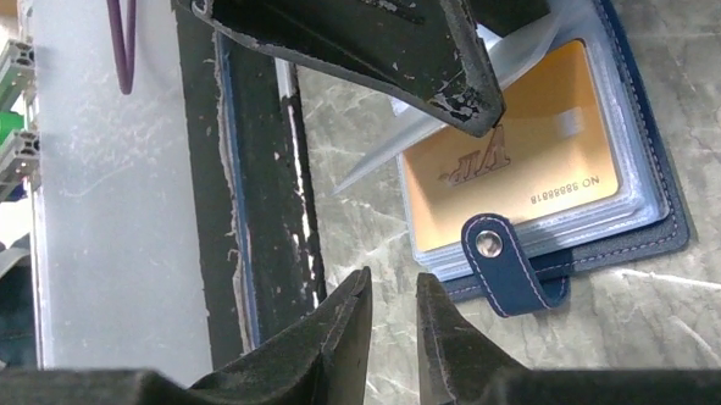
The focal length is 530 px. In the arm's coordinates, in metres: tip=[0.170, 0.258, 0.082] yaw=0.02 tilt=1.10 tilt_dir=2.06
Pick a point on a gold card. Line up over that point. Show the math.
Gold card: pixel (530, 171)
Going straight down, the gripper lands at: (492, 275)
Error right in the image ≈ 0.012 m
Error up in the image ≈ 0.037 m
Image right, in the arm's axes = (cos(yaw), sin(yaw)) = (cos(0.02), sin(0.02)) = (1.000, 0.020)
Image up, in the arm's axes = (-sin(yaw), cos(yaw)) = (-0.020, 1.000)
Move = error right · image right + error up · image up = 0.012 · (1.000, 0.020) + 0.037 · (-0.020, 1.000) = (0.011, 0.037) m
Goal = tip + move = (0.170, 0.258) + (0.011, 0.037) = (0.181, 0.295) m
Length of the move = √(0.011² + 0.037²) = 0.039 m
Lined up before moving (within 0.02 m)? 0.039 ≥ 0.02, so no
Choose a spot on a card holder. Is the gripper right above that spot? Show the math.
Card holder: pixel (522, 283)
Going straight down, the gripper lands at: (492, 275)
Error right in the image ≈ 0.009 m
Error up in the image ≈ -0.002 m
Image right, in the arm's axes = (cos(yaw), sin(yaw)) = (cos(0.02), sin(0.02)) = (1.000, 0.020)
Image up, in the arm's axes = (-sin(yaw), cos(yaw)) = (-0.020, 1.000)
Move = error right · image right + error up · image up = 0.009 · (1.000, 0.020) + (-0.002) · (-0.020, 1.000) = (0.009, -0.002) m
Goal = tip + move = (0.170, 0.258) + (0.009, -0.002) = (0.179, 0.256) m
Length of the move = √(0.009² + (-0.002)²) = 0.009 m
Lined up (within 0.02 m)? 0.009 < 0.02, so yes
